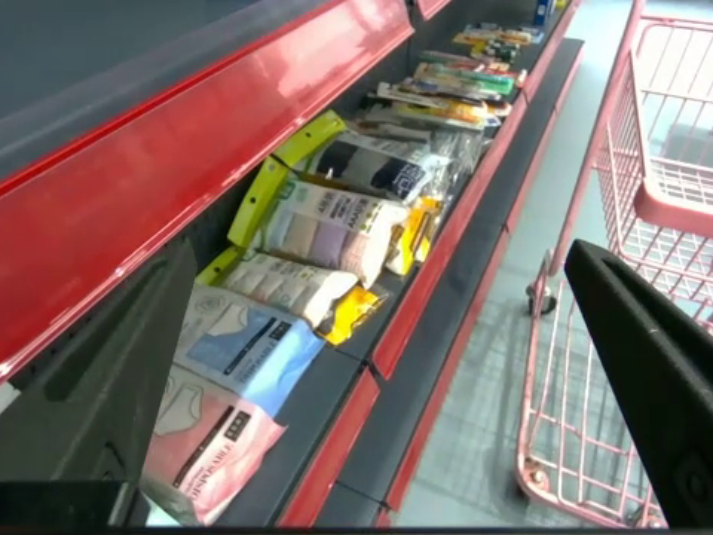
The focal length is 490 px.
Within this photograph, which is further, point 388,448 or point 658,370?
point 388,448

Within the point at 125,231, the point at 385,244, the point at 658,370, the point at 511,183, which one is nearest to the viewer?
the point at 658,370

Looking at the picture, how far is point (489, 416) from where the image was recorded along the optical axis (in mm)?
1116

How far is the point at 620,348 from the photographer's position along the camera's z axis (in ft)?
0.35

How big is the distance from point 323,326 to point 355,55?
1.313 ft

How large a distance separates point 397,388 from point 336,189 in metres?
0.47

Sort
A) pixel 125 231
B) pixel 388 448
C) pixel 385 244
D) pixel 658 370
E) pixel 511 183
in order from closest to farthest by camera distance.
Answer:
pixel 658 370 → pixel 125 231 → pixel 385 244 → pixel 388 448 → pixel 511 183

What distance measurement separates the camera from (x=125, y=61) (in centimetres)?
17.0

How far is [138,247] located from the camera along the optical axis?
6.30 inches

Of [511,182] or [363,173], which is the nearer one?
[363,173]

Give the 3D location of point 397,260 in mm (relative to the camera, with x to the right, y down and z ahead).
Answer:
(59, -9, 704)

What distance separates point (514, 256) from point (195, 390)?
3.841ft

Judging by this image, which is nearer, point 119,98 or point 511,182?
point 119,98

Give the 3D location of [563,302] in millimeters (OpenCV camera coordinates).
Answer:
(570, 97, 1354)

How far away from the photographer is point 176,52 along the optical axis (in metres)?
0.18

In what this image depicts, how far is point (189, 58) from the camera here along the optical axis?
0.18 m

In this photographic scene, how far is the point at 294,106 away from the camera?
22.5 cm

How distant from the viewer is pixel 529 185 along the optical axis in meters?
1.57

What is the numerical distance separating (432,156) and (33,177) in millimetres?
675

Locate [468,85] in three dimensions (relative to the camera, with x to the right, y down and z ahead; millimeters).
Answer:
(261, -423, 1148)

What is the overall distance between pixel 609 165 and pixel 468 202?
22.5 centimetres

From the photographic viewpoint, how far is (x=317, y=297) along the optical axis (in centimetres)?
62.2
